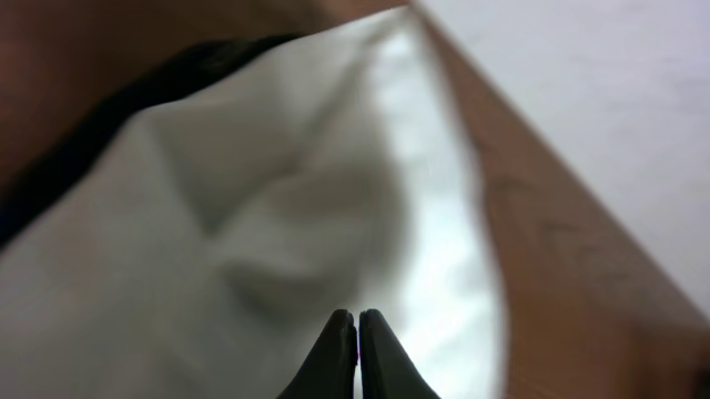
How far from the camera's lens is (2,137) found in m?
0.168

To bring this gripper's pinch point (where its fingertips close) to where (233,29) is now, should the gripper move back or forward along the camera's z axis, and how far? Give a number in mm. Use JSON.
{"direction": "forward", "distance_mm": 138}

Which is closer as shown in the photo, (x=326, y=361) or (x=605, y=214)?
(x=326, y=361)

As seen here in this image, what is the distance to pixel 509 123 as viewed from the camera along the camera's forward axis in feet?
1.352

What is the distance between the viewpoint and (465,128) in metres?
0.366

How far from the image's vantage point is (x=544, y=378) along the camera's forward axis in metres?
0.432

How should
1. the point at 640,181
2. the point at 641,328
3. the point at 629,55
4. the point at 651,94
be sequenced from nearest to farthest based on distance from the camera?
the point at 629,55 → the point at 651,94 → the point at 640,181 → the point at 641,328

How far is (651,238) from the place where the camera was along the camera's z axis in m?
0.596

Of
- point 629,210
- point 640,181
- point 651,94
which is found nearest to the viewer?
point 651,94

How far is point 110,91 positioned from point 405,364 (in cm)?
20.9

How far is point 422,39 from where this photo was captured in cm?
33.5

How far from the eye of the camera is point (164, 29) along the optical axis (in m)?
0.210

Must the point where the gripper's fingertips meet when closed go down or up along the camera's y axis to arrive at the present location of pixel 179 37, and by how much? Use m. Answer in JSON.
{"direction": "up", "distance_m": 0.132}

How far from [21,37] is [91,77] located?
31 mm

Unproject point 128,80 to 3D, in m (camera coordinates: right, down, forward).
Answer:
(-0.126, -0.066, 0.196)

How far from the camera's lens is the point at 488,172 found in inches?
15.14

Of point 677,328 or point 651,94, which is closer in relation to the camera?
point 651,94

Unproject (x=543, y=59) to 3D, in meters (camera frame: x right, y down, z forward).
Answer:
(0.179, -0.137, 0.345)

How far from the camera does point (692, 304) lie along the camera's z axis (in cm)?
80.7

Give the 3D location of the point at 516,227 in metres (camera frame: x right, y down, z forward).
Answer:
(0.181, 0.031, 0.410)

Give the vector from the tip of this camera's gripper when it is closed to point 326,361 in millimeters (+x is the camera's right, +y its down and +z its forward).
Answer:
(-5, -4, -29)

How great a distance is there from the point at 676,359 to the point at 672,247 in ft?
0.975

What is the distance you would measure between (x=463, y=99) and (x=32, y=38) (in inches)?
12.97

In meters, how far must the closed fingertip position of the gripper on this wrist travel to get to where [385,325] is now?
0.015

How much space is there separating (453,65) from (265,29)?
196mm

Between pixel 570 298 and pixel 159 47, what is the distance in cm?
53.3
